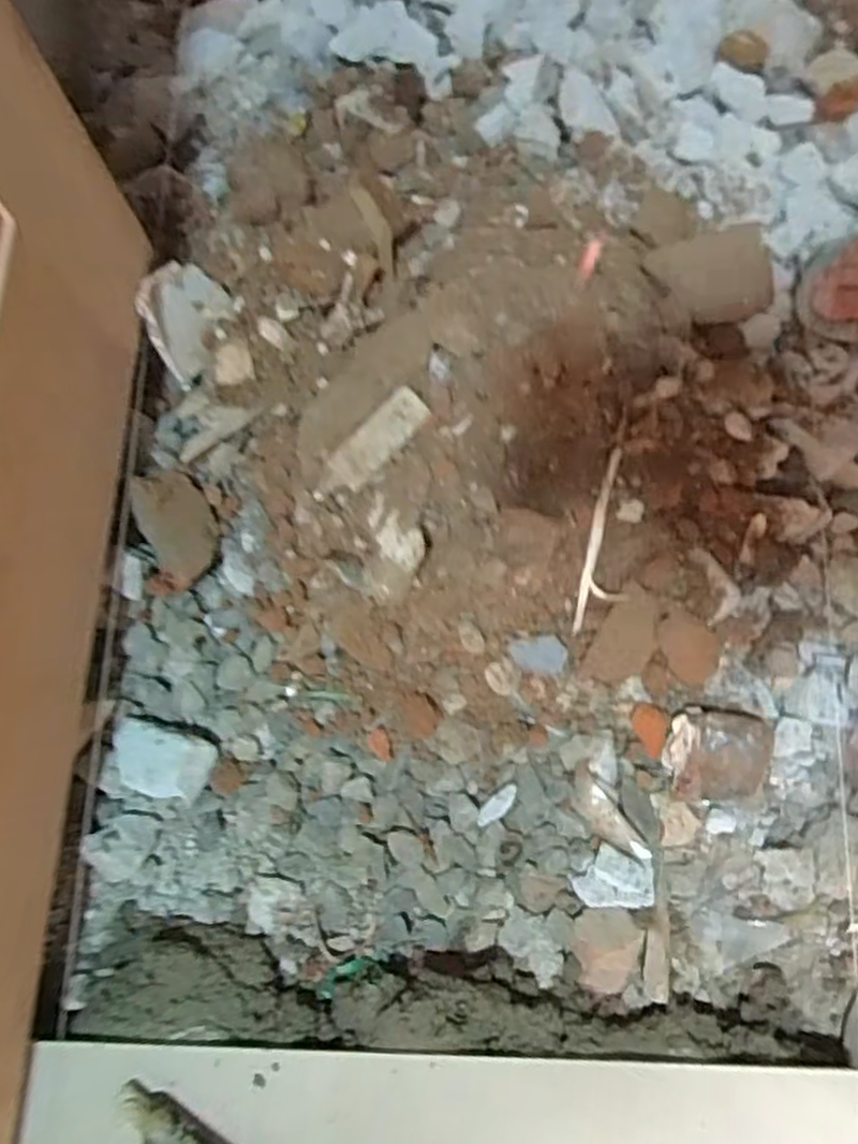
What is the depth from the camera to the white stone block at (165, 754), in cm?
62.7
